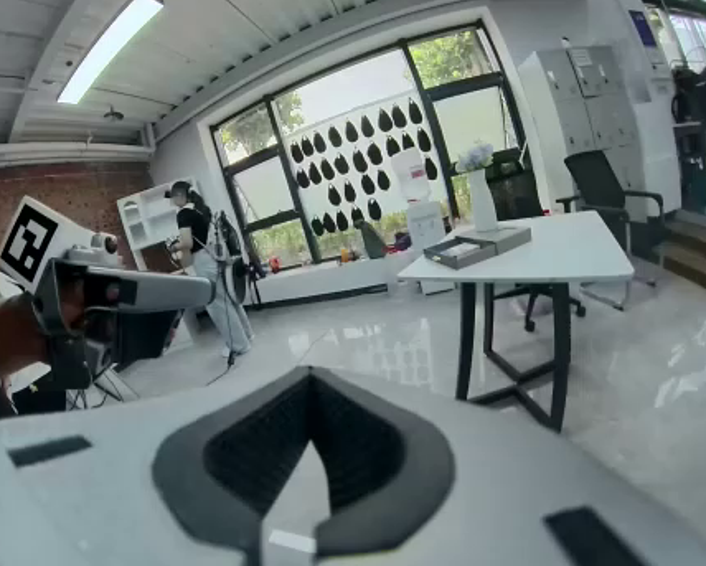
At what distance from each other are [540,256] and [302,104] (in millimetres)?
2917

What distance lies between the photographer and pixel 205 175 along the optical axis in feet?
8.551

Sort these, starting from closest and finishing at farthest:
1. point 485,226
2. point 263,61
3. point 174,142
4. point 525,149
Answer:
point 485,226, point 263,61, point 525,149, point 174,142

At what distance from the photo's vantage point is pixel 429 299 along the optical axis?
2318mm

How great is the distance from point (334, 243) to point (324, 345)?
1399 millimetres

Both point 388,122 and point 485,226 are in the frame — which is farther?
point 388,122

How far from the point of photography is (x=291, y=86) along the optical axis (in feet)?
7.632

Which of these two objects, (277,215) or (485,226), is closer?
(485,226)

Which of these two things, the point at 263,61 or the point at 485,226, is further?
the point at 263,61

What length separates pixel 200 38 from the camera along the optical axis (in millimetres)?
1308

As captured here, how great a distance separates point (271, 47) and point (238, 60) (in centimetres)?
39.7

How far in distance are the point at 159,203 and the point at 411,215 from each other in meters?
2.866

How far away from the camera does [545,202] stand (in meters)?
2.187

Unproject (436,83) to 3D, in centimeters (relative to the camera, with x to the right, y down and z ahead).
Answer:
(97.5, -210.7, 216.0)

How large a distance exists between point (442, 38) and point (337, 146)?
5.759ft

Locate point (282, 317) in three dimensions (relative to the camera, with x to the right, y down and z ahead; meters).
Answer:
(-0.790, 0.406, 2.770)

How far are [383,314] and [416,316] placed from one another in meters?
0.315

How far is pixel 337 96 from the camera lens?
236.3 centimetres

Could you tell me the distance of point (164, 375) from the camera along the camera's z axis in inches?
76.50

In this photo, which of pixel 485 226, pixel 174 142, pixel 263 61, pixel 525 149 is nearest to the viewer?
pixel 485 226

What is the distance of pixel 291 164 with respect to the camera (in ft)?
8.922

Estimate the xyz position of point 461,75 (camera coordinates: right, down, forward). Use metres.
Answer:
(1.261, -2.193, 2.093)

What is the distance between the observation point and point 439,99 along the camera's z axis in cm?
220.0
